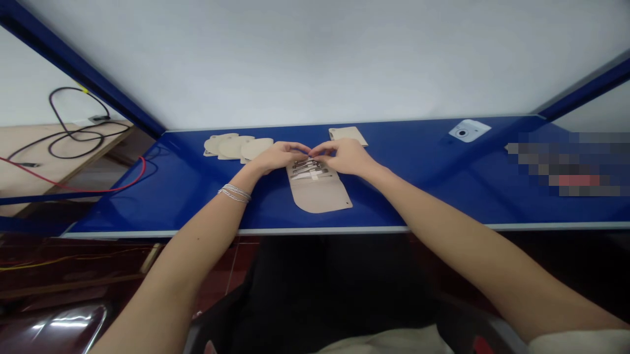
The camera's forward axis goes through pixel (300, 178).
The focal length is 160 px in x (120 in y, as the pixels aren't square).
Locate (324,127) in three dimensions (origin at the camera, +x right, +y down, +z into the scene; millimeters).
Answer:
(74, -207, 471)

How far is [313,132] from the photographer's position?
47.4 cm

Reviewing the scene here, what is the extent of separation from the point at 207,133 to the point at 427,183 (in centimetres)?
79.6

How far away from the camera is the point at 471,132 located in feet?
1.173

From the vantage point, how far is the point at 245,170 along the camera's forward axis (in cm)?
27.1

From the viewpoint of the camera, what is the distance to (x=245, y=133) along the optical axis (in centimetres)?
49.3

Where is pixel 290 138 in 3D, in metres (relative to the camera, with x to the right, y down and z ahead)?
(-0.027, -0.168, 0.484)

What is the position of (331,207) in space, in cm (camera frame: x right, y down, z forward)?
(5.7, 6.8, 27.5)

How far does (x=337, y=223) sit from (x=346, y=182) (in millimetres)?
107

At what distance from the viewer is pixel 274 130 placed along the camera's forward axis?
48.5 cm

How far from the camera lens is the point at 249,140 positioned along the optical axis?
40.5 cm

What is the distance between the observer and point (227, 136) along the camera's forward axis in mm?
423

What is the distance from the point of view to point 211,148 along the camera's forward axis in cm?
39.3

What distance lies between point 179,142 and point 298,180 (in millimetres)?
475

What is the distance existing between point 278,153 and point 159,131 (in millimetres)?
447

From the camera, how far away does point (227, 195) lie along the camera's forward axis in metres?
0.245
